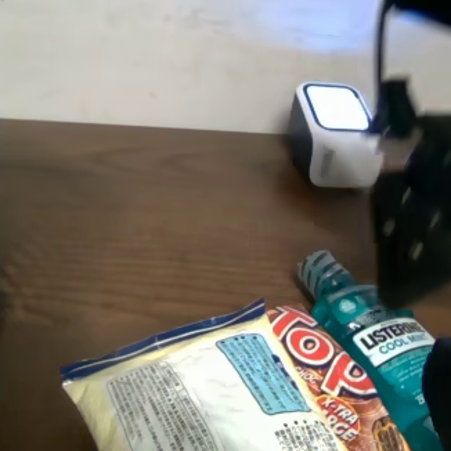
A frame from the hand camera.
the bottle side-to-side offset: right 0.109 m
